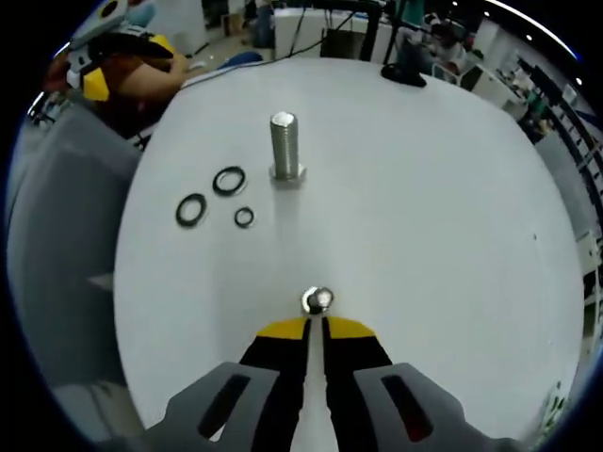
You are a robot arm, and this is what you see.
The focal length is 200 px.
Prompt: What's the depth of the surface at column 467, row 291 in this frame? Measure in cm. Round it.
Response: 14 centimeters.

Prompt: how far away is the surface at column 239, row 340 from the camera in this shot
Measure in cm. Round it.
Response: 12 centimeters.

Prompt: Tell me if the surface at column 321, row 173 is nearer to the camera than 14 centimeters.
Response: Nope.

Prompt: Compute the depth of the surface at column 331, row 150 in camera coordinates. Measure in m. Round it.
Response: 0.19 meters.

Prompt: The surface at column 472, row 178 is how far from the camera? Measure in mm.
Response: 194 millimeters.

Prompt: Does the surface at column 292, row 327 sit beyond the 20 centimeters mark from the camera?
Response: Nope.

